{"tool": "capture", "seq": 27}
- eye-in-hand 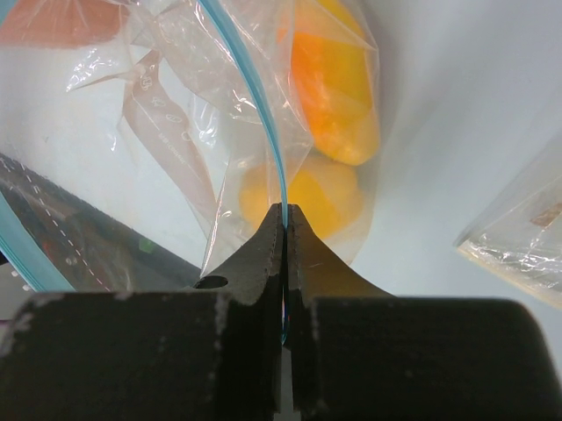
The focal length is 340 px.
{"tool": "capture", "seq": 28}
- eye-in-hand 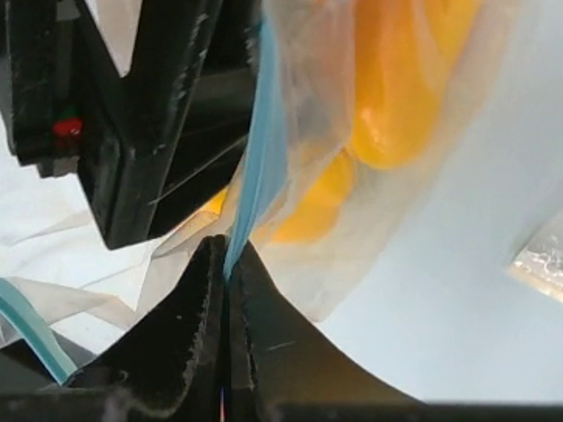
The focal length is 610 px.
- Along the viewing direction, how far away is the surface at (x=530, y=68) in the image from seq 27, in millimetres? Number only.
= 213
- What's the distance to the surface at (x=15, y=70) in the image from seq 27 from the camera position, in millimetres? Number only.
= 384
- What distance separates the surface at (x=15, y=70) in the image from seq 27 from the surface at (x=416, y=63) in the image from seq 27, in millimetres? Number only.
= 426
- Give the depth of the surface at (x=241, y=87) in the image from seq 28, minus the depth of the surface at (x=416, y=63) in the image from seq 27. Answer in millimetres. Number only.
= -86
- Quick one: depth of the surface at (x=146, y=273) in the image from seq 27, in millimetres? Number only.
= 412
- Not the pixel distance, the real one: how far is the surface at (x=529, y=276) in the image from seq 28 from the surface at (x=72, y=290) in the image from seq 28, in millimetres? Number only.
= 266
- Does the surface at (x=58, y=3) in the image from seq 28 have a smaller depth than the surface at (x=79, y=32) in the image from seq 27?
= Yes.
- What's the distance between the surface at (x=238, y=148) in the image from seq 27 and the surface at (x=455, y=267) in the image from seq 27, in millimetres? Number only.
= 203
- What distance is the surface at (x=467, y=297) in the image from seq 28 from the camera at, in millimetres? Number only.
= 299
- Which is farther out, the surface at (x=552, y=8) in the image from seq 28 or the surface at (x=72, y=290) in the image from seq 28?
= surface at (x=72, y=290) in the image from seq 28
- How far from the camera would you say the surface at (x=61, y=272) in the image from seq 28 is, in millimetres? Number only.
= 385
